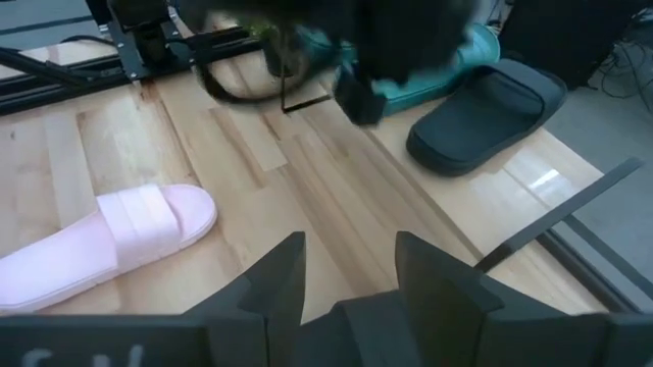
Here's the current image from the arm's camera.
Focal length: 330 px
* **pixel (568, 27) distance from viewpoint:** 187 cm.
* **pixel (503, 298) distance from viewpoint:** 6 cm.
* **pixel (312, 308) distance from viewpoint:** 39 cm.
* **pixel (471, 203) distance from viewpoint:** 33 cm.
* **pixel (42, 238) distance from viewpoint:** 43 cm.
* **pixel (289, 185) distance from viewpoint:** 50 cm.
